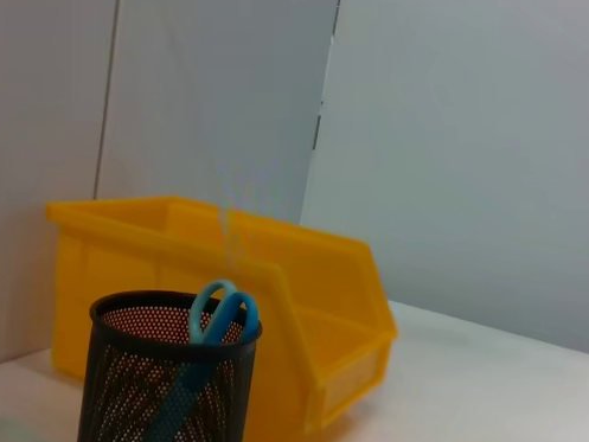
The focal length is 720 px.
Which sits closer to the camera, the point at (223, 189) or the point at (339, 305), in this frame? the point at (339, 305)
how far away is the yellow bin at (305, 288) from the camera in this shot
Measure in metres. 0.548 meters
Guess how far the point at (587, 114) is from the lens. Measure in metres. 0.854 meters
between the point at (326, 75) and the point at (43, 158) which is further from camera the point at (326, 75)
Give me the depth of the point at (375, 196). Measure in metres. 0.920 meters
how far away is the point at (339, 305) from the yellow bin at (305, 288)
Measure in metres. 0.030 meters
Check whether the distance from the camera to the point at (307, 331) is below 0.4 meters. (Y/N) N
